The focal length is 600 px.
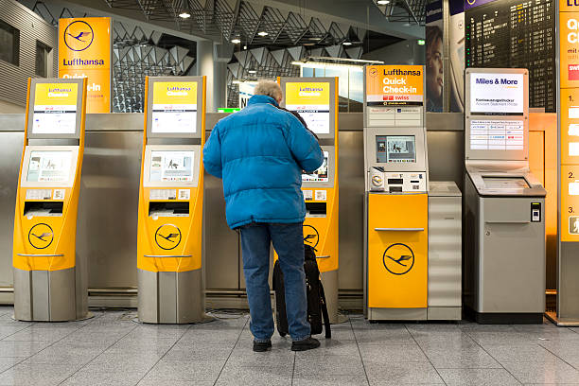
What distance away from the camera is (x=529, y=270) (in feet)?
14.3

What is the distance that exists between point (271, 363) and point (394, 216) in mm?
1630

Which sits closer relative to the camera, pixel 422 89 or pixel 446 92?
pixel 422 89

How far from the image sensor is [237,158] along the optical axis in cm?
344

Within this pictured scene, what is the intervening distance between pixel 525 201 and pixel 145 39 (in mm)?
16362

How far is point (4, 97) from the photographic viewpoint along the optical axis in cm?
999

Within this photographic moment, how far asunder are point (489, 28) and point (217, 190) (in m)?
4.04

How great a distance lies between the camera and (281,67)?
1680 cm

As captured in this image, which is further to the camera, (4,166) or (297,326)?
(4,166)

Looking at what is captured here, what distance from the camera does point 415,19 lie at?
37.8ft

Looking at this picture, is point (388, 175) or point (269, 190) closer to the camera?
point (269, 190)

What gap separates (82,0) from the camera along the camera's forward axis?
12.8 metres

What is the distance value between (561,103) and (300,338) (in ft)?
8.50

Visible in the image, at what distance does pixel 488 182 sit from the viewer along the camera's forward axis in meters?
4.50

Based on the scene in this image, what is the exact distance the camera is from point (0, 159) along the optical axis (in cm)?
527

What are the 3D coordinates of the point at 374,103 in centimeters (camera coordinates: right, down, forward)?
(65, -69, 460)

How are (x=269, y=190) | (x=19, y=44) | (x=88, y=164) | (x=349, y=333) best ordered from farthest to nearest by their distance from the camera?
1. (x=19, y=44)
2. (x=88, y=164)
3. (x=349, y=333)
4. (x=269, y=190)

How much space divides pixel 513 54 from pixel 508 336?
4.00 metres

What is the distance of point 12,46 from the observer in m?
10.4

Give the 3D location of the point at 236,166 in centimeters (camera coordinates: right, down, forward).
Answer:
(-31, -16, 344)

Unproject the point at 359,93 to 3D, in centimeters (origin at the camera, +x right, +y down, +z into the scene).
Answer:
(113, -160, 957)

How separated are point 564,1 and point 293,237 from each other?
8.87 feet

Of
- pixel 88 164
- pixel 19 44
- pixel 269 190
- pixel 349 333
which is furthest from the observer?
pixel 19 44
